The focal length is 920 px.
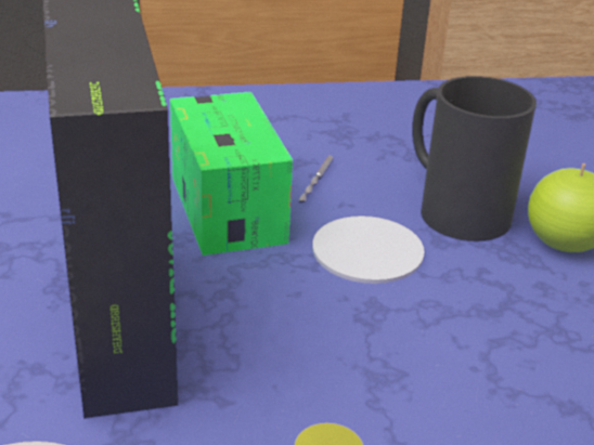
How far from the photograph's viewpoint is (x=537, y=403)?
1.931 feet

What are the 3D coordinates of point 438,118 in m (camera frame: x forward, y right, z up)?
(0.716, 0.110, 0.081)

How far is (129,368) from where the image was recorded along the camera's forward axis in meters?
0.546

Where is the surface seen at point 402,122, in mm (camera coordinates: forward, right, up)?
(919, 105, 99)

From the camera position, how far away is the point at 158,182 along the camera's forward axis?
1.586 ft

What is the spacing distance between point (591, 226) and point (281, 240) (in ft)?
0.780

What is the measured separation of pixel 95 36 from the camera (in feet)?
1.758

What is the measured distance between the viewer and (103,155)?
1.533 ft

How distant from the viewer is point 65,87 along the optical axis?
477mm

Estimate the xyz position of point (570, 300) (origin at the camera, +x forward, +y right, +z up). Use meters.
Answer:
(0.683, 0.204, -0.058)

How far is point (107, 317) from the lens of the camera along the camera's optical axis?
1.714ft

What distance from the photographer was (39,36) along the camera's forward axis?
2810 mm

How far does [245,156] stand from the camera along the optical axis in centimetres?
68.7

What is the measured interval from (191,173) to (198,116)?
0.055 meters
